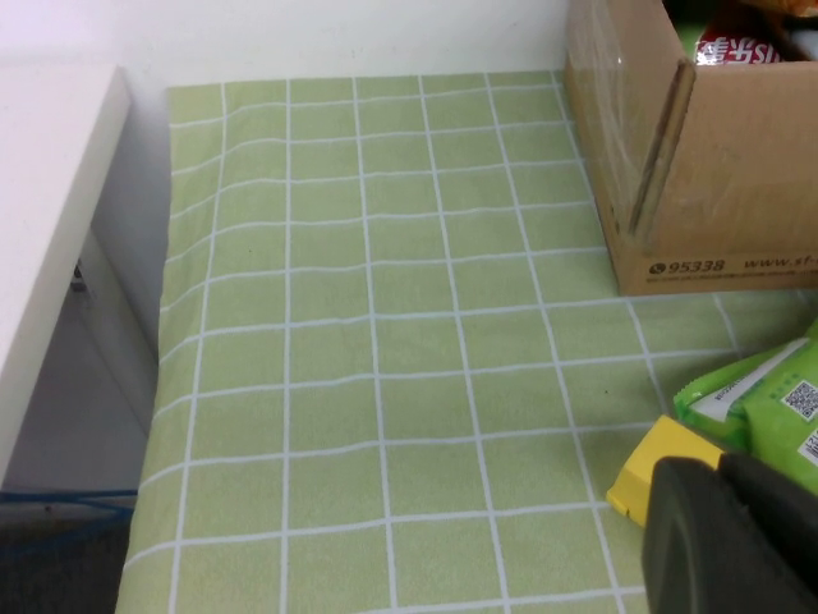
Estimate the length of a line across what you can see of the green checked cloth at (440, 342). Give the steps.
True size ≈ 35.8 cm
Endpoints: (159, 342), (779, 342)
Size in the image = 779 - 159 = 620 px
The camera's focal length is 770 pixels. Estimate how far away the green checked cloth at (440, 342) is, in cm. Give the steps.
Depth = focal length * true size / size in the image = 770 * 35.8 / 620 = 44.5 cm
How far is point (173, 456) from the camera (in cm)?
39.8
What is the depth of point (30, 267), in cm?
44.7
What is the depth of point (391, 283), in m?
0.468
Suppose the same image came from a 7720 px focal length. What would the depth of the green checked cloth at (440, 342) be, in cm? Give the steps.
Depth = focal length * true size / size in the image = 7720 * 35.8 / 620 = 445.8 cm
